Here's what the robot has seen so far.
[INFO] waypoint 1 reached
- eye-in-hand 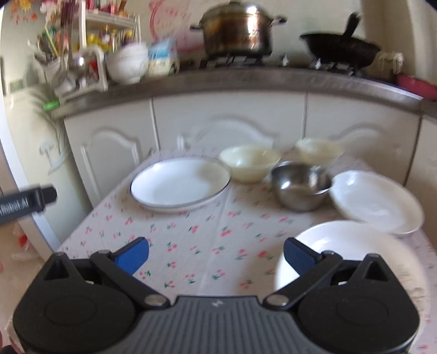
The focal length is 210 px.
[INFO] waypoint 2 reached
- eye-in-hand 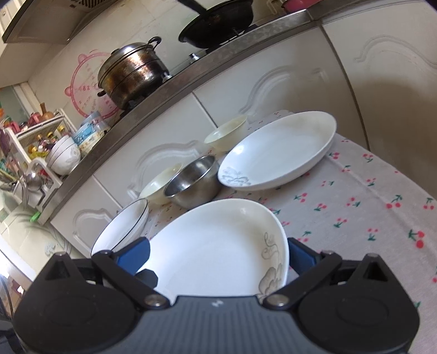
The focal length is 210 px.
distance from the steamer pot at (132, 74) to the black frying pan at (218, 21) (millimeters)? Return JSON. {"estimate_mm": 309}
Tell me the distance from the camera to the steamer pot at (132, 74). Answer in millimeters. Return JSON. {"estimate_mm": 564}
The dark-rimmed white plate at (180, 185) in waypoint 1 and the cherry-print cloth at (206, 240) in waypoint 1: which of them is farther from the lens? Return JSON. {"estimate": "dark-rimmed white plate"}
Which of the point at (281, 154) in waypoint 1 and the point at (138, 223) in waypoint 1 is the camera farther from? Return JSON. {"estimate": "point at (281, 154) in waypoint 1"}
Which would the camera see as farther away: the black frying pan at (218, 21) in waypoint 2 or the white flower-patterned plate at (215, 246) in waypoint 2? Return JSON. {"estimate": "black frying pan"}
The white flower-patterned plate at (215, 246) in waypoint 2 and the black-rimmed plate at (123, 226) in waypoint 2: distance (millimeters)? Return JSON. {"estimate_mm": 308}
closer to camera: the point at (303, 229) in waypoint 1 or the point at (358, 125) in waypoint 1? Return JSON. {"estimate": "point at (303, 229) in waypoint 1"}
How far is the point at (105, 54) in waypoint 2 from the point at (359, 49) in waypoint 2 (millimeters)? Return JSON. {"estimate_mm": 1003}
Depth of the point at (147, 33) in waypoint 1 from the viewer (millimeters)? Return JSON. {"estimate_mm": 773}
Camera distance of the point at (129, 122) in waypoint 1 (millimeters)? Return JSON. {"estimate_mm": 510}
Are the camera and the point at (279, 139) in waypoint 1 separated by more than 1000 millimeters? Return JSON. {"estimate": false}
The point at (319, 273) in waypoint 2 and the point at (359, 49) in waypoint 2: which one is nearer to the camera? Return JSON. {"estimate": "point at (319, 273) in waypoint 2"}
